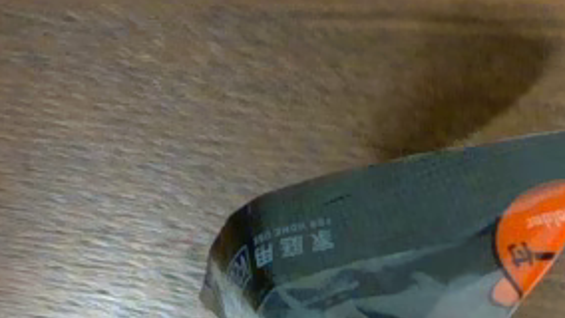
Relative to the surface at (345, 227), the surface at (60, 221) is further back by 0.053 m.
From the viewpoint of this photo, the surface at (215, 58) is 0.119 m away.
The Euclidean distance from the surface at (345, 227) to the surface at (215, 58) measures 0.047 m.
Between the surface at (188, 283) and the surface at (380, 62), the nearer to the camera turns out to be the surface at (380, 62).
The surface at (546, 183) has a depth from the camera of 0.085 m.
By my estimate, the surface at (293, 62) is 0.114 m from the camera.
